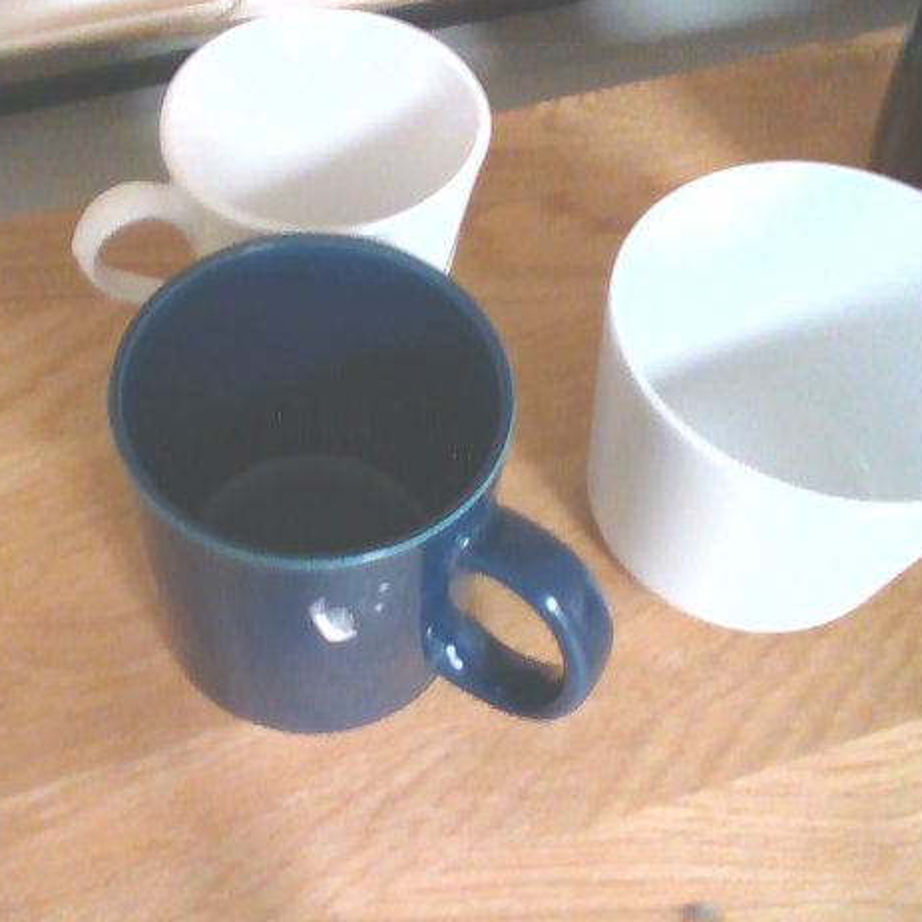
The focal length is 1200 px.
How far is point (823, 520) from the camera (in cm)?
24.9
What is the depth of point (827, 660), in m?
0.310
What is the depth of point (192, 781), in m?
0.290
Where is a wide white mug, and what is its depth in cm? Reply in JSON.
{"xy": [779, 455], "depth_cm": 33.4}
